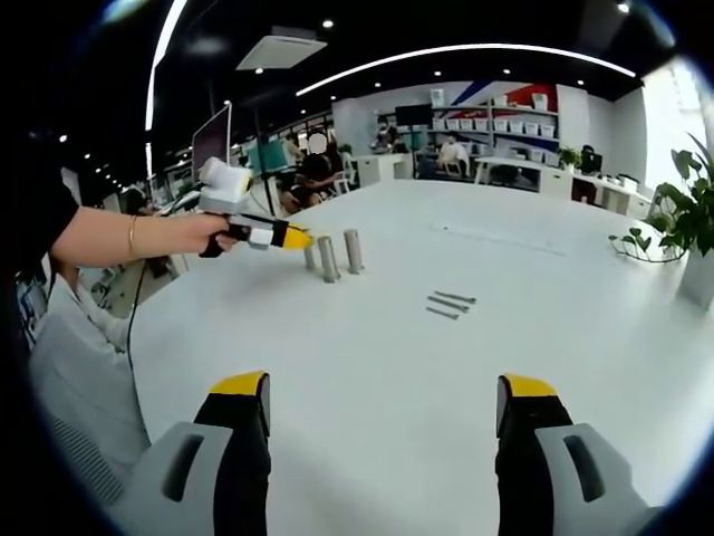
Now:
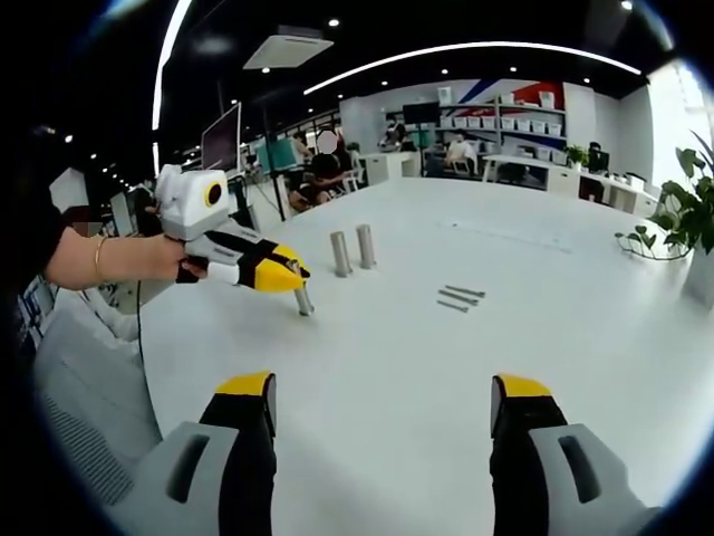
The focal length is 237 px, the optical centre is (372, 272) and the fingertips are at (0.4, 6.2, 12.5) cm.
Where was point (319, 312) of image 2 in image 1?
[308, 317]
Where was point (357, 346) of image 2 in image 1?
[346, 353]
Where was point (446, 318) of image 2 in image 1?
[437, 325]
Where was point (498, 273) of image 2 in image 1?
[489, 277]
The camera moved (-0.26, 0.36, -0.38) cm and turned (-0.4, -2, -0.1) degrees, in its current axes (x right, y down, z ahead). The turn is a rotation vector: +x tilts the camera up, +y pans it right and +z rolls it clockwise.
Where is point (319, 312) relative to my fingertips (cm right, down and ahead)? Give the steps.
Match in image 1: (308, 317)
Lens distortion: small
Corrected for the turn = (308, 317) rotated by (0.4, 2, 0.1) degrees = (317, 315)
Parallax in y = 315 - 312 = 3 px, too small to triangulate
Depth: about 28.4 cm
Right of the camera = (x - centre x) * depth / focal length = (319 - 372) * 28.4 / 237 = -6.4 cm
Down from the camera = (y - centre y) * depth / focal length = (312 - 272) * 28.4 / 237 = 4.8 cm
From the fingertips = (right, down, depth) - fingertips = (-6.4, 4.8, 28.4) - (0.4, 6.2, 12.5) = (-6.8, -1.4, 15.9) cm
If I closed now, would that point be between the fingertips? no
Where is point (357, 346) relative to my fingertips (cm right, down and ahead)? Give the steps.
Match in image 1: (346, 353)
Lens distortion: small
Corrected for the turn = (346, 353) rotated by (0.4, 2, 0.1) degrees = (354, 351)
Parallax in y = 351 - 346 = 5 px, too small to triangulate
Depth: about 22.9 cm
Right of the camera: about -1.5 cm
Down from the camera: about 7.4 cm
From the fingertips = (right, down, depth) - fingertips = (-1.5, 7.4, 22.9) - (0.4, 6.2, 12.5) = (-1.9, 1.2, 10.4) cm
If I closed now, would that point be between the fingertips? no
